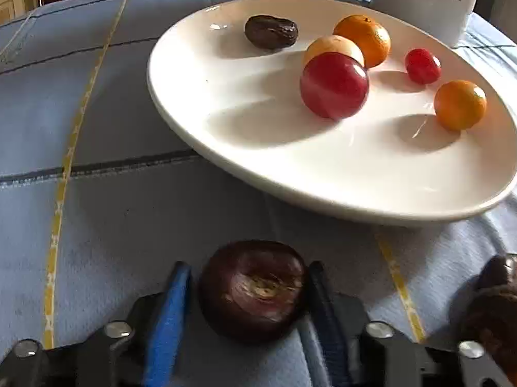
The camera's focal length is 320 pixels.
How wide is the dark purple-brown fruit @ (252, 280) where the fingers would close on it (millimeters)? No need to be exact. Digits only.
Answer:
37
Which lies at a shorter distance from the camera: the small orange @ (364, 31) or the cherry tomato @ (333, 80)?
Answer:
cherry tomato
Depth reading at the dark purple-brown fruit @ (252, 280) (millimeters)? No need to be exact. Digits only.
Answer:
110
